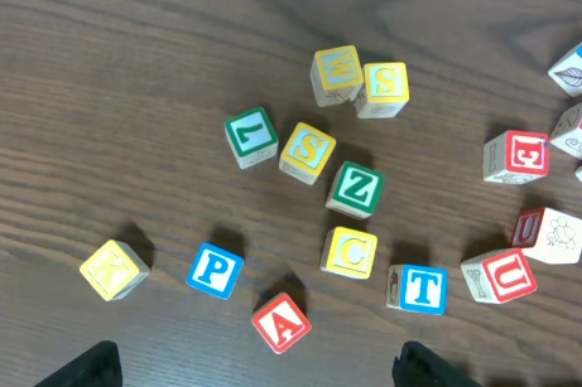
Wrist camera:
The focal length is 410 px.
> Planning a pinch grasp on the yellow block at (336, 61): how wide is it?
~28mm
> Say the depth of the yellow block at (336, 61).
~294mm
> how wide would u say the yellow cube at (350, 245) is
~33mm
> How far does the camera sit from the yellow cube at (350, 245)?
~276mm
